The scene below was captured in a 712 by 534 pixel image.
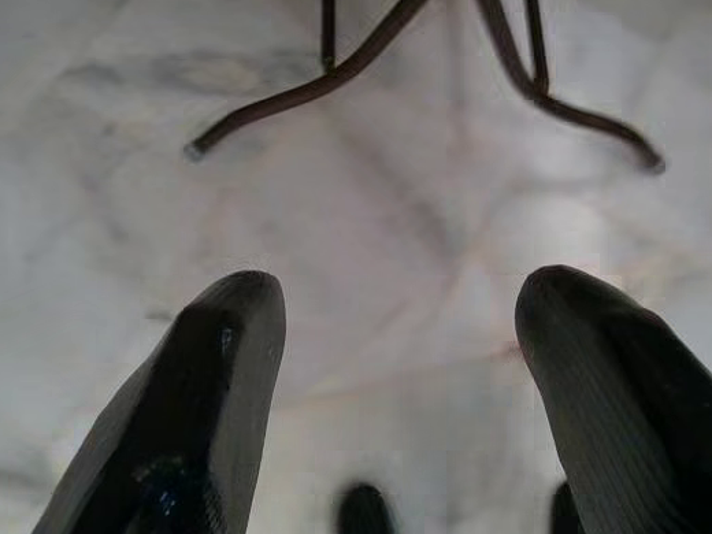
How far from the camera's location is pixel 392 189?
77.3 cm

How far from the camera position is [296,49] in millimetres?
828

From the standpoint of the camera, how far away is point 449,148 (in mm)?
788

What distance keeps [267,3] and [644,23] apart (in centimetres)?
57.0

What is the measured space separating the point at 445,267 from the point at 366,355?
15.5 cm

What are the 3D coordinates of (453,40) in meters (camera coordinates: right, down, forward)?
(0.147, -0.339, 0.825)

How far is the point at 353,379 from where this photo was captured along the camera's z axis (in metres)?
0.676

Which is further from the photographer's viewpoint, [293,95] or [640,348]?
[293,95]

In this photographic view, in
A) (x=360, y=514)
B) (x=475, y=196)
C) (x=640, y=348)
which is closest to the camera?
(x=640, y=348)

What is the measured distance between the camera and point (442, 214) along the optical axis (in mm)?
756

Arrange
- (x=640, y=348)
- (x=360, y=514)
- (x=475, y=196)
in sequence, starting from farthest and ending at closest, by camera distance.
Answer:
(x=475, y=196), (x=360, y=514), (x=640, y=348)

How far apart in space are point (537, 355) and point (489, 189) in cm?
69.9

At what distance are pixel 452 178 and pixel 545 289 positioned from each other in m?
0.700

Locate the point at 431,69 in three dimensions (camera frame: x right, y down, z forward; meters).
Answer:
(0.113, -0.293, 0.818)

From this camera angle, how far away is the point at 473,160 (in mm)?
781

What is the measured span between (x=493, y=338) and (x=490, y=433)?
11.2 cm

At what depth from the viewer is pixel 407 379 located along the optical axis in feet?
2.217

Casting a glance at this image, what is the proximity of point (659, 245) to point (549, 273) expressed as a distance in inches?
30.07

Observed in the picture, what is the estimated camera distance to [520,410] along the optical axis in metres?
0.668

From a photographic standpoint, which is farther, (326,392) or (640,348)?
(326,392)

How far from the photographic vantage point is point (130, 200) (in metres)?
0.785

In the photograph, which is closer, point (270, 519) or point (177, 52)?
point (270, 519)

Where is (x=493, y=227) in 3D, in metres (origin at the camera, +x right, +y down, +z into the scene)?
(0.185, -0.052, 0.748)
